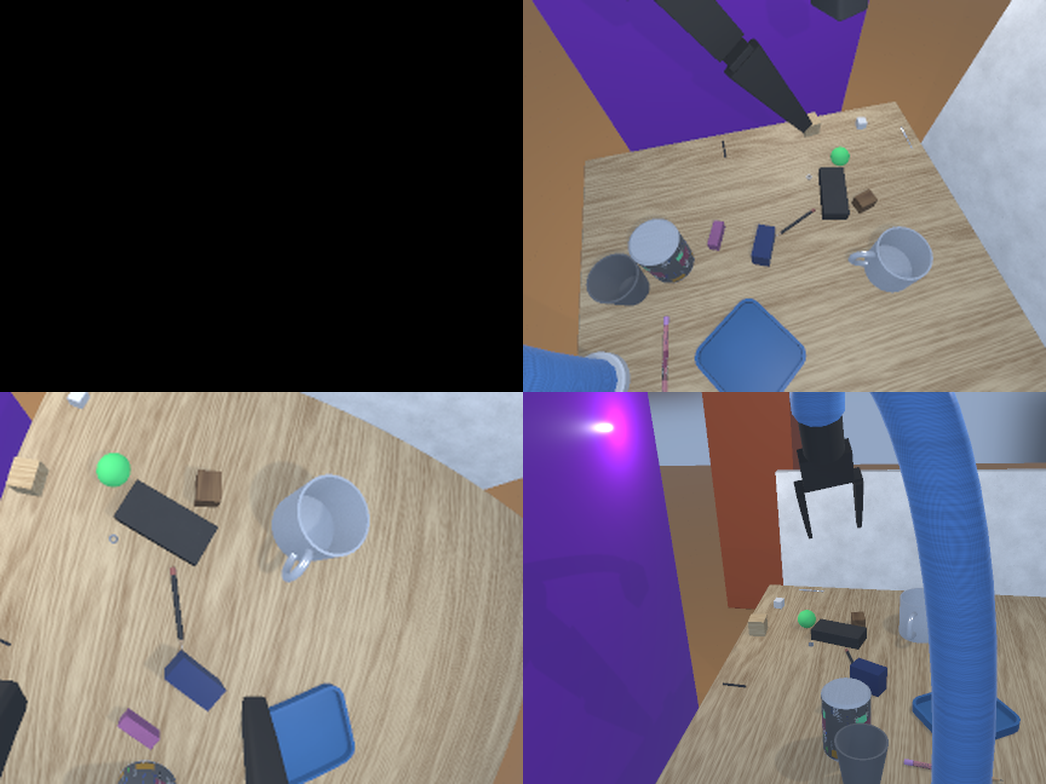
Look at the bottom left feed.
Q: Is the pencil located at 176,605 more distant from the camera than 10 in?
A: Yes.
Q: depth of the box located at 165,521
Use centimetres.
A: Approximately 34.9 cm.
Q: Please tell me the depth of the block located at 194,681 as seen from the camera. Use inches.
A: About 13.4 in from the camera.
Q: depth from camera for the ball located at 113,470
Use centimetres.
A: That's 32.0 cm.
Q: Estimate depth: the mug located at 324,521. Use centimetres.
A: The camera is 42.7 cm from the mug located at 324,521.
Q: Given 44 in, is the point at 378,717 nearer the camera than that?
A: Yes.
